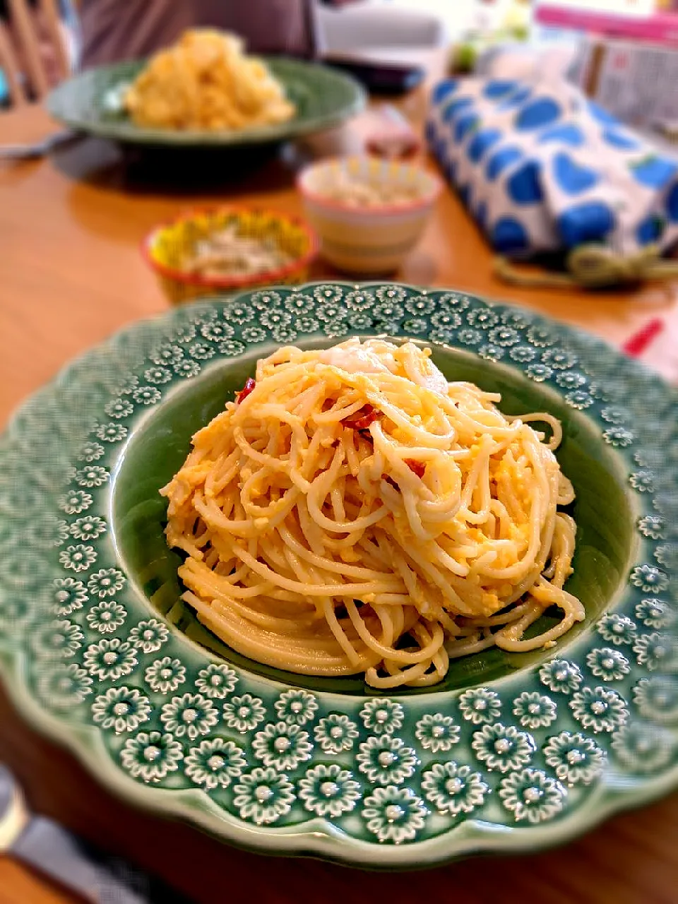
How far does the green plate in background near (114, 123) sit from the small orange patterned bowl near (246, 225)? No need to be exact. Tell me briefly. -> Roughly 20 cm in a straight line.
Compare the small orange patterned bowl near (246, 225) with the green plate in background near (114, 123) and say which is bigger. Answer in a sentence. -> I think the green plate in background.
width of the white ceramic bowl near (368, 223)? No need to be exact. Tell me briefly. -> Looks like 7 cm.
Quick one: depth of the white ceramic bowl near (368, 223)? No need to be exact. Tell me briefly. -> Looks like 64 cm.
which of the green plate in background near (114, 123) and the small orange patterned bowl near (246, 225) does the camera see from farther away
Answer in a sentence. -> I'd go with the green plate in background.
